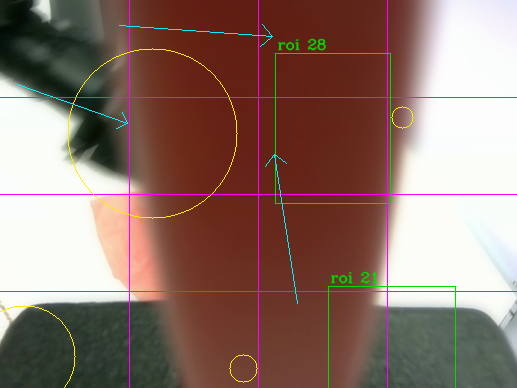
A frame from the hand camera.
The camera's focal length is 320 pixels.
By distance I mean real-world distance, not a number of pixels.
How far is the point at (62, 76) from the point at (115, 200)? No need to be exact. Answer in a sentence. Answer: The distance is about 0.22 meters.
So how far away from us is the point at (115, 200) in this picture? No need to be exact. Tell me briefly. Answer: Estimated at 0.42 meters.
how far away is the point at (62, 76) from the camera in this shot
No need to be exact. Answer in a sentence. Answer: It's about 0.23 meters away.
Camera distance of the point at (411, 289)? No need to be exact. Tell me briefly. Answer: About 0.56 meters from the camera.
